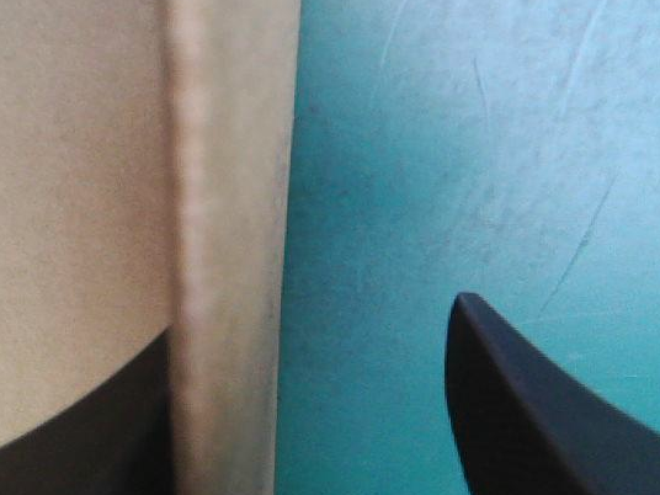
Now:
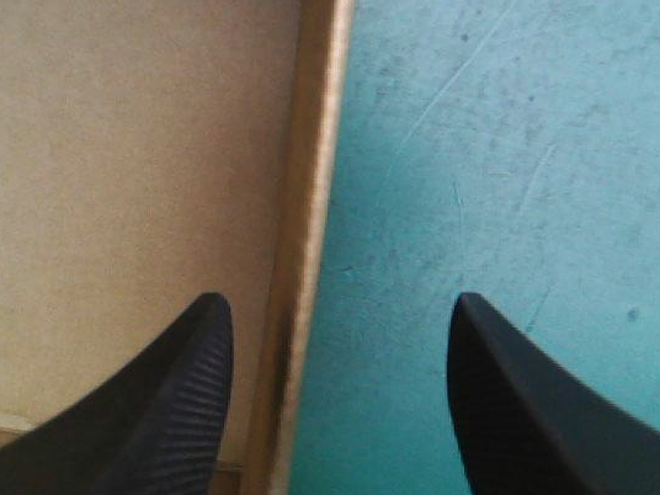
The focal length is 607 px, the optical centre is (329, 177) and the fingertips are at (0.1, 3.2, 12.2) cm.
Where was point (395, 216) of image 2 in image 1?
[398, 117]
